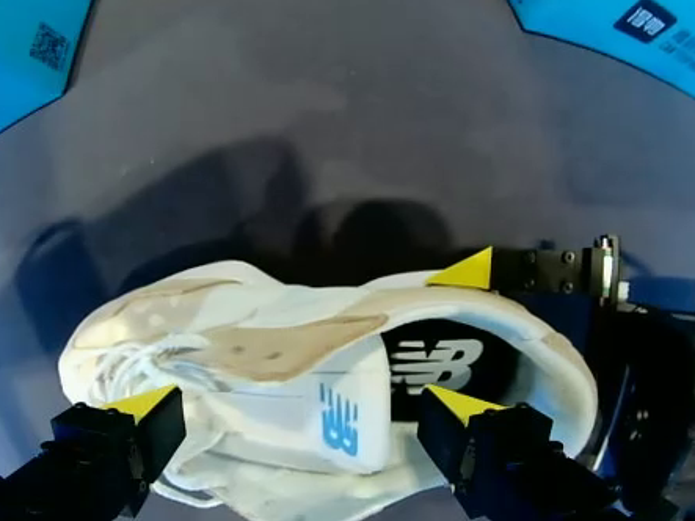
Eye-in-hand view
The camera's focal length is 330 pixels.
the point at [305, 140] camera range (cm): 19.7
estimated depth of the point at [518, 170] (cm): 19.7
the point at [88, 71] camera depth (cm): 19.6
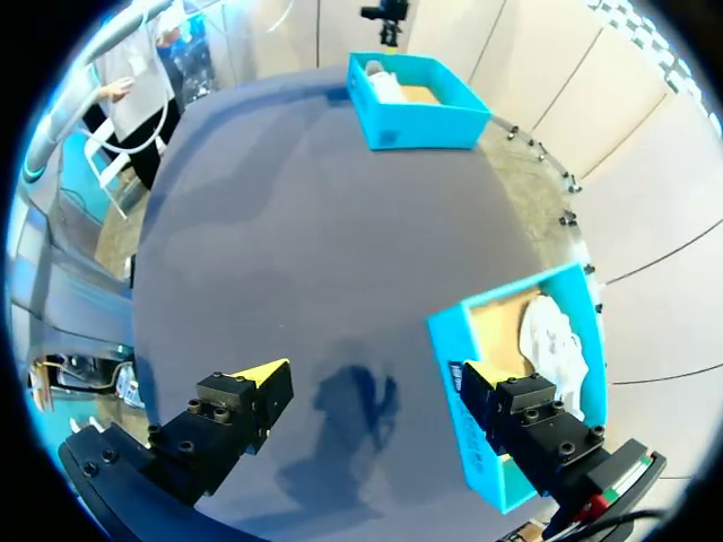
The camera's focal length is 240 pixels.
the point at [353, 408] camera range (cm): 35.1
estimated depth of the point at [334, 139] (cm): 51.6
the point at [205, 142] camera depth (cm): 48.2
